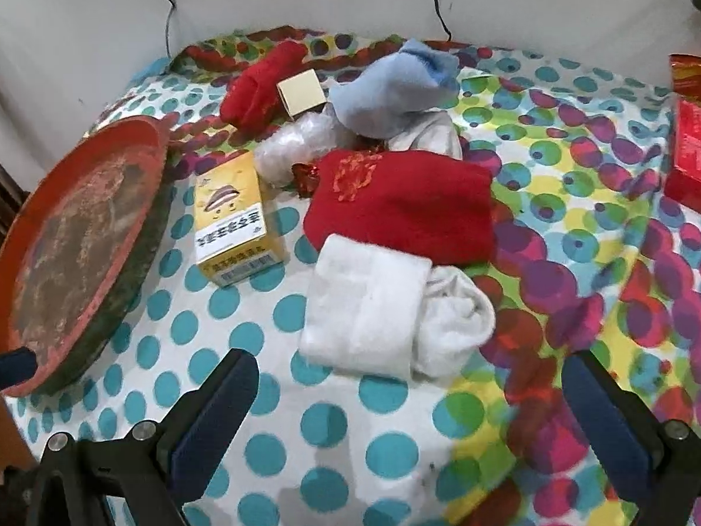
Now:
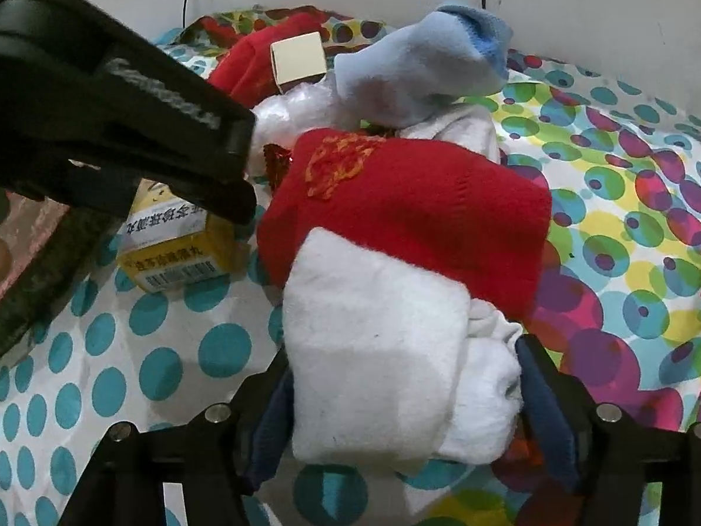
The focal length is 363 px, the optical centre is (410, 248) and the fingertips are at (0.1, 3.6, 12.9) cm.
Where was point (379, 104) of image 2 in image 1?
[370, 125]
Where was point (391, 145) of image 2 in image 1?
[386, 160]
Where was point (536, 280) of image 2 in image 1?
[493, 234]
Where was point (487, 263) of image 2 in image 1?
[458, 228]
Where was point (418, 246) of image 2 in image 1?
[412, 222]
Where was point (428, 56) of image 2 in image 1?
[400, 89]
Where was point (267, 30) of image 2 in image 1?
[261, 62]
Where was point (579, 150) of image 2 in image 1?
[525, 129]
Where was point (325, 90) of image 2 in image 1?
[327, 118]
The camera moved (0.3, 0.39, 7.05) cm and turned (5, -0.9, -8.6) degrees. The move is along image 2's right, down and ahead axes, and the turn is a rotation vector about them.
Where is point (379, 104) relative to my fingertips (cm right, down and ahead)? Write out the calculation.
In image 1: (370, 125)
Lens distortion: small
Corrected for the turn = (370, 125) rotated by (-5, 0.9, 8.6) degrees = (393, 155)
Shift in y = 155 - 104 = 51 px
Pixels from centre = 155 - 248 = -93 px
Depth = (focal length * move down - pixels from centre * move ahead) / shift = (363 * 0.39 - (-93) * 7.05) / 51 = (141.57 - (-655.65)) / 51 = 797.22 / 51 = 15.6 cm
Right of the camera ~ -1.4 cm
Down from the camera ~ -6.6 cm
From the fingertips = (right, down, depth) - fingertips = (-1.4, -6.6, 15.6) - (0.1, 3.6, 12.9) = (-1.5, -10.2, 2.7) cm
Would the fingertips close on that exact spot? no
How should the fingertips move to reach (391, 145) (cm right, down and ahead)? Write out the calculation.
In image 1: (386, 160)
Lens distortion: small
Corrected for the turn = (386, 160) rotated by (-5, 0.9, 8.6) degrees = (403, 191)
Shift in y = 191 - 145 = 46 px
Pixels from centre = 191 - 248 = -57 px
Depth = (focal length * move down - pixels from centre * move ahead) / shift = (363 * 0.39 - (-57) * 7.05) / 46 = (141.57 - (-401.85)) / 46 = 543.42 / 46 = 11.8 cm
Right of the camera ~ -0.6 cm
Down from the camera ~ -3.5 cm
From the fingertips = (right, down, depth) - fingertips = (-0.6, -3.5, 11.8) - (0.1, 3.6, 12.9) = (-0.7, -7.1, -1.1) cm
Would the fingertips close on that exact spot? no
